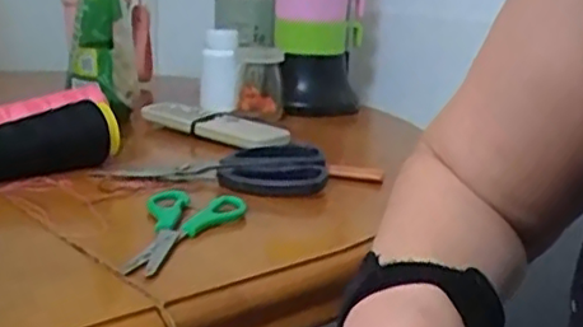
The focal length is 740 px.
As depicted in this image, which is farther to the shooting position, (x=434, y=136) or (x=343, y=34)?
(x=343, y=34)

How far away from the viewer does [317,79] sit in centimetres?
80.3

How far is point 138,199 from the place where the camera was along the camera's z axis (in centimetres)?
50.2

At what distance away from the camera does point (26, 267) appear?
15.19 inches

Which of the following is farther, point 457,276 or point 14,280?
point 14,280

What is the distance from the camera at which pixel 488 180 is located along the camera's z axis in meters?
0.362

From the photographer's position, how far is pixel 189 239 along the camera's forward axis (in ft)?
1.438

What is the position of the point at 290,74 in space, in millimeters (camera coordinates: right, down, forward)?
(-1, -93, 774)

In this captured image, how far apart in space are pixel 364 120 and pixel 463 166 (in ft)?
1.590

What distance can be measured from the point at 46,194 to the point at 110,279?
14.8cm

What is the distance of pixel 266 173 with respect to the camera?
538 millimetres

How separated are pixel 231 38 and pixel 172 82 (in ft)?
0.717

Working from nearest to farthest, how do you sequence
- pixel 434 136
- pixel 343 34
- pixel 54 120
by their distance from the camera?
pixel 434 136, pixel 54 120, pixel 343 34

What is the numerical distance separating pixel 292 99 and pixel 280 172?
0.863 feet

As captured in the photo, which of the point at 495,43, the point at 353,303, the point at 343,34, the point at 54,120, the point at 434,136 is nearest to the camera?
the point at 353,303

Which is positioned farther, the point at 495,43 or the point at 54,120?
the point at 54,120

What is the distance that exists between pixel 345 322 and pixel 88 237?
193 mm

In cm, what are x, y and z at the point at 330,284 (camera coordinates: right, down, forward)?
(2.2, 6.9, 42.2)

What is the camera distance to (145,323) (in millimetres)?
349

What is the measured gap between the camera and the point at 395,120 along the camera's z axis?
0.875 metres

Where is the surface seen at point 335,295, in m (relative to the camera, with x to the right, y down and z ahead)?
(0.025, 0.076, 0.424)

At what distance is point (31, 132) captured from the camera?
0.544 meters

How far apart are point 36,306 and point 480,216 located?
8.72 inches
